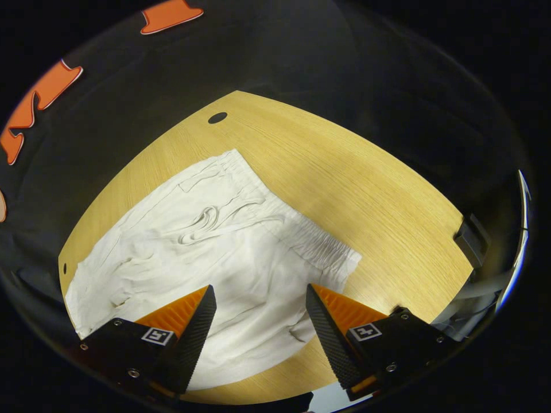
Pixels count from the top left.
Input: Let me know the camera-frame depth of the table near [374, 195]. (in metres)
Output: About 0.233 m.
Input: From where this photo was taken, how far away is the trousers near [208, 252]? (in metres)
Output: About 0.215 m.
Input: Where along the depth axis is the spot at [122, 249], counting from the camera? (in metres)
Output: About 0.246 m.
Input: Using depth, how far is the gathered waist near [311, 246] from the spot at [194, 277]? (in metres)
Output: About 0.150 m.
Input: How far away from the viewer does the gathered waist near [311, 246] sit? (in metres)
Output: About 0.201 m.
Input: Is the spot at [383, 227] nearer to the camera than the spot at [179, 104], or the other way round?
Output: The spot at [383, 227].
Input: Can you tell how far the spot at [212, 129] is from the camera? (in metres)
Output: About 0.382 m.
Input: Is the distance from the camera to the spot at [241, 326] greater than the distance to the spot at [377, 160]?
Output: Nope.
